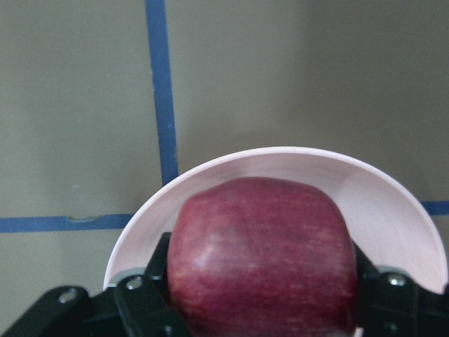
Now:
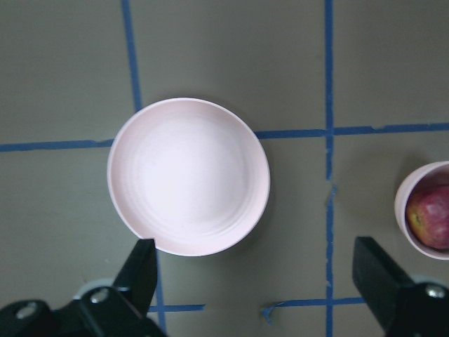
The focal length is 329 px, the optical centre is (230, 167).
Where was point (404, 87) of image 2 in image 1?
out of view
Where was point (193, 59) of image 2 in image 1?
[297, 44]
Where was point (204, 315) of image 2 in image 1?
out of view
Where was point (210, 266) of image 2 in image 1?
out of view
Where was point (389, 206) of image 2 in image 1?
out of view
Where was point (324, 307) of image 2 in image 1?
out of view
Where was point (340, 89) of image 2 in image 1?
out of view
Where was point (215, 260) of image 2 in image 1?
out of view
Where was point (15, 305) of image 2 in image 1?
on the gripper
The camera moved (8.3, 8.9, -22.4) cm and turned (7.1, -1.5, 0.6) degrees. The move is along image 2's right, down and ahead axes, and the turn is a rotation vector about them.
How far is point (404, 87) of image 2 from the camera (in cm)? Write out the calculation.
Same point in image 1: out of view, so can't triangulate
Estimated depth ≈ 40.8 cm
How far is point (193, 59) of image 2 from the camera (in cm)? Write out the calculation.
Same point in image 1: (297, 44)
Lens distortion: small
With the camera's turn undone = (297, 44) rotated by (-7.1, 1.5, -0.6) degrees = (302, 87)
Parallax in x = 302 − 193 = 109 px
Pixels from centre = 302 − 230 = 72 px
Depth = (focal length × move right − pixels from centre × move ahead) ÷ parallax = (329 × 8.3 − 72 × (-22.4)) ÷ 109 = (2730.7 − (-1612.8)) ÷ 109 = 4343.5 ÷ 109 = 39.8 cm
